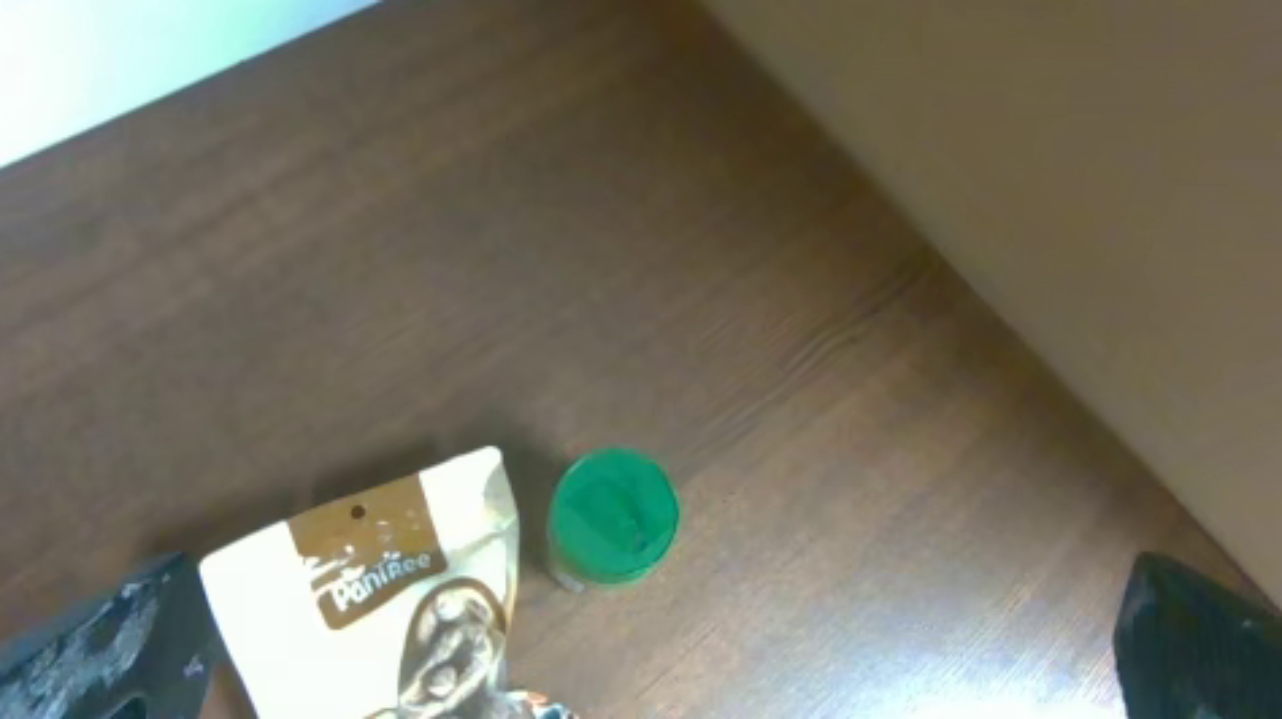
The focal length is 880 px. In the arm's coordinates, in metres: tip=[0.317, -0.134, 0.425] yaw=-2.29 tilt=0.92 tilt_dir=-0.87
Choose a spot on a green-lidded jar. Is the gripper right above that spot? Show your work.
Green-lidded jar: pixel (615, 501)
Where the gripper would land: (521, 699)
Error right in the picture ≈ 0.039 m
Error up in the picture ≈ 0.092 m
Picture right, in the arm's axes = (cos(yaw), sin(yaw)) = (cos(-2.29), sin(-2.29)) = (-0.659, -0.752)
Picture up, in the arm's axes = (-sin(yaw), cos(yaw)) = (0.752, -0.659)
Move = error right * picture right + error up * picture up = 0.039 * (-0.659, -0.752) + 0.092 * (0.752, -0.659) = (0.043, -0.090) m
Goal = tip + move = (0.317, -0.134) + (0.043, -0.090) = (0.360, -0.224) m
Length of the move = sqrt(0.043^2 + (-0.090)^2) = 0.100 m
Lined up (within 0.02 m)? 0.100 >= 0.02, so no
